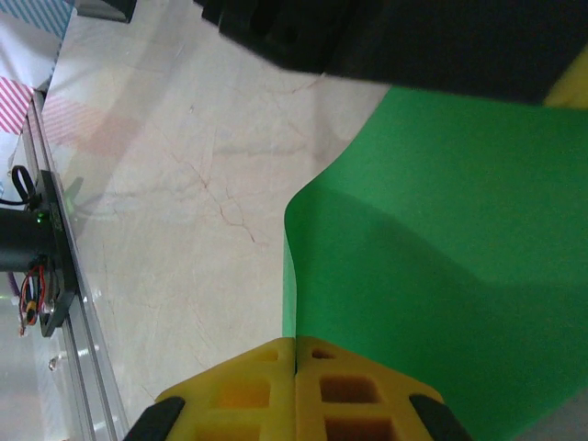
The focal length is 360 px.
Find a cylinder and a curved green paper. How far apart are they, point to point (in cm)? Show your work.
Cylinder: pixel (25, 231), depth ≈ 33.9 cm
Curved green paper: pixel (437, 250), depth ≈ 10.6 cm
Gap across the image ≈ 29.4 cm
Depth gap = 33.9 − 10.6 = 23.3 cm
Straight-line distance = √(gap across the image² + depth gap²) = √(29.4² + 23.3²) = 37.5 cm
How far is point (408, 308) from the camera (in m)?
0.110
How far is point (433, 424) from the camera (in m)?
0.055
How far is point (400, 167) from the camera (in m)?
0.118
